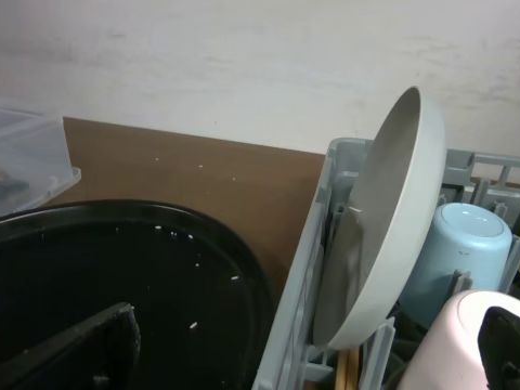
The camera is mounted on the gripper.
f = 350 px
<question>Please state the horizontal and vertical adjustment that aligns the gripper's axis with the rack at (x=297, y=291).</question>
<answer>It's 0.4cm left and 5.6cm down in the gripper's frame.</answer>
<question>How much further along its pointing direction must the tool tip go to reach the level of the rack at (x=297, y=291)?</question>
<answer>I'd say 8.0cm.</answer>
